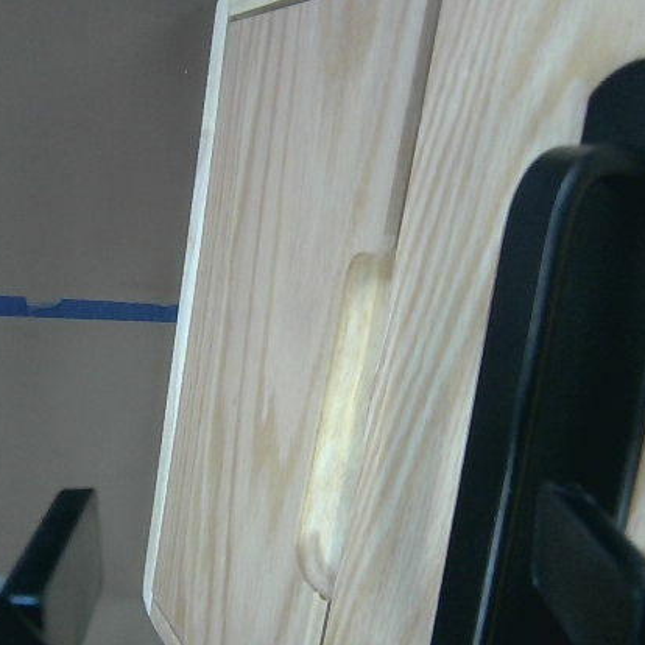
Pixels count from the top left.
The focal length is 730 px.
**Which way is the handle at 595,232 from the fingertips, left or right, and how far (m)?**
Just about 0.056 m to the right.

